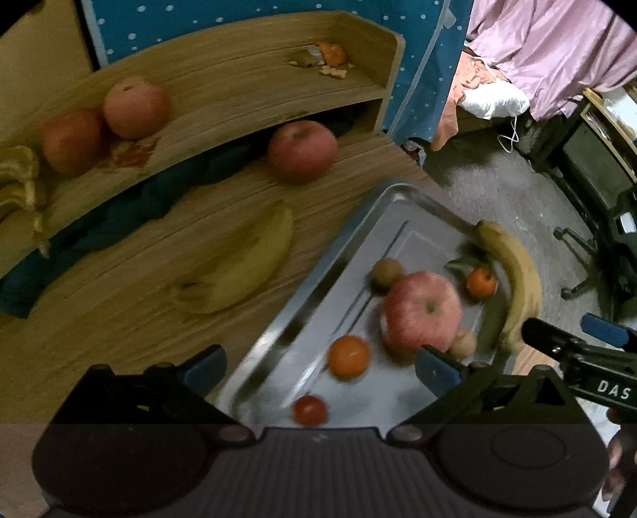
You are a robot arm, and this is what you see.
### Depth reading at point (233, 328)?
23.2 centimetres

### In this picture, how far from the camera is point (460, 71)?
111.9 centimetres

### How far from the camera would you say point (370, 353) is?
23.4 centimetres

